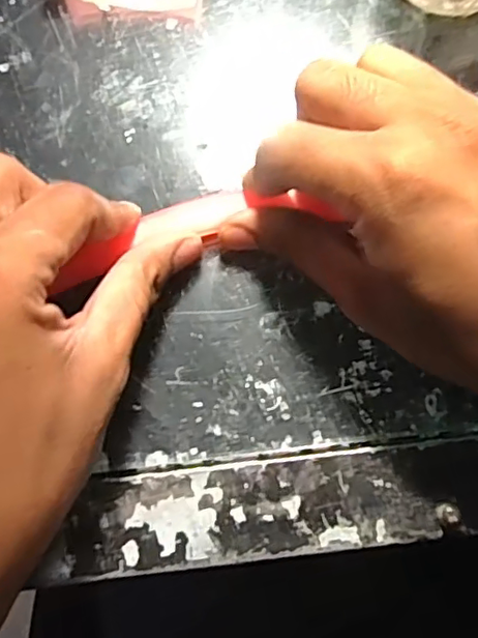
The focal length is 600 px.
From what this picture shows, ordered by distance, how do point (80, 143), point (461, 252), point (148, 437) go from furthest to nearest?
point (80, 143) → point (148, 437) → point (461, 252)

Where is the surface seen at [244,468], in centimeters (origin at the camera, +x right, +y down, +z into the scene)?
(0.2, 5.3, 22.4)

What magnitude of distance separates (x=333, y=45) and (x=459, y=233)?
0.139 m

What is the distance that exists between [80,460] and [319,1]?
0.710ft

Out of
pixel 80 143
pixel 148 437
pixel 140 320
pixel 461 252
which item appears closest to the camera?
pixel 461 252

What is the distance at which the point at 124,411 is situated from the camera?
22.8 cm

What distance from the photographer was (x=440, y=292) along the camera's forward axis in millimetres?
164

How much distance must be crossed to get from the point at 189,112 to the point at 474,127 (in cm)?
13.1

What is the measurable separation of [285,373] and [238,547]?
0.062 m

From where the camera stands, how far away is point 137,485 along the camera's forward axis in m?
0.225

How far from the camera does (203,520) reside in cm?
22.2

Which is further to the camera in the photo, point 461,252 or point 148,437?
point 148,437

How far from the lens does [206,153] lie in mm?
247

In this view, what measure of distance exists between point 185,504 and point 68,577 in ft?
0.150

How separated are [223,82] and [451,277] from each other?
0.146 meters

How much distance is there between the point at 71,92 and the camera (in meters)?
0.254

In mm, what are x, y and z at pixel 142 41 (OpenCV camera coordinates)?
(-44, -125, 258)

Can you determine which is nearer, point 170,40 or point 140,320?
point 140,320

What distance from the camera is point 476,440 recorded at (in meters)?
0.221

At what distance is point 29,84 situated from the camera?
257 millimetres

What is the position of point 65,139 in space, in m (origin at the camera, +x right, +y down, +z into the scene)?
(-0.074, -0.077, 0.250)

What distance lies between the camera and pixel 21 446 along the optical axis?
0.164 meters

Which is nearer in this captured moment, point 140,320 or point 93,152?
point 140,320
